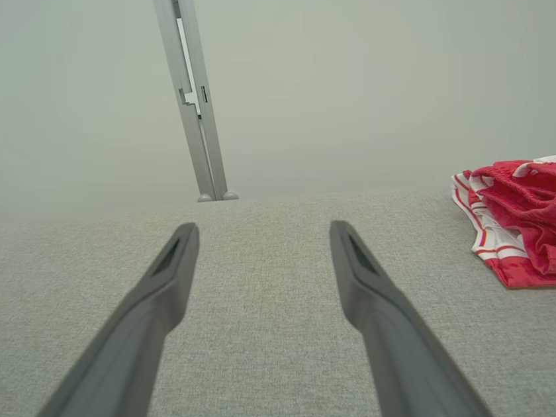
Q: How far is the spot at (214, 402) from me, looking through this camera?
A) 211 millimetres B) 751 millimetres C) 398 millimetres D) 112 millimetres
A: A
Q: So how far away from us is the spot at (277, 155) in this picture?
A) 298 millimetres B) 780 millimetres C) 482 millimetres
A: B
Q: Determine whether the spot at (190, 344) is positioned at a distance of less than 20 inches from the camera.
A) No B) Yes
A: B
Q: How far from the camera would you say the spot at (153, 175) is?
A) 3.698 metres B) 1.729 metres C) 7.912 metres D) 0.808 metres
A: D
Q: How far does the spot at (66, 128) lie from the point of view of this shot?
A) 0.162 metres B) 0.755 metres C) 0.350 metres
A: B
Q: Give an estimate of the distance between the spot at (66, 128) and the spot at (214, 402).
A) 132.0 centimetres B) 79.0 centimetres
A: B
